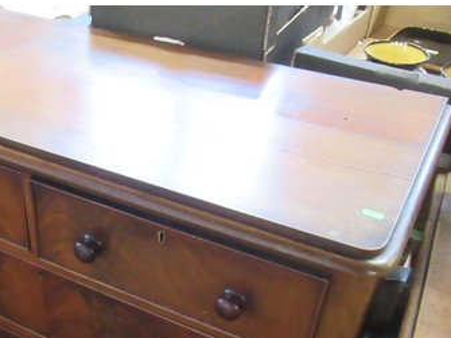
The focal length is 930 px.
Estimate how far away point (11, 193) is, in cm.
174.8
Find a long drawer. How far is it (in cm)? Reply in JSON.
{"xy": [89, 322], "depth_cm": 185.3}
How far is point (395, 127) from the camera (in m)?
1.67
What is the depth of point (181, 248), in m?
1.61
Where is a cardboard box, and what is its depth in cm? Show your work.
Location: (220, 27)
Edges: (93, 19), (322, 27)
Span in the image = √((322 − 93)² + (27 − 19)²) = 229 px
True span ≈ 47.1 cm
Depth = focal length × true span / span in the image = 930 × 47.1 / 229 = 191.3 cm
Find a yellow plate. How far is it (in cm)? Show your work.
Location: (396, 53)
Edges: (365, 49), (428, 57)
Span in the image = √((428 − 365)² + (57 − 49)²) = 64 px
True span ≈ 14.0 cm
Depth = focal length × true span / span in the image = 930 × 14.0 / 64 = 203.4 cm
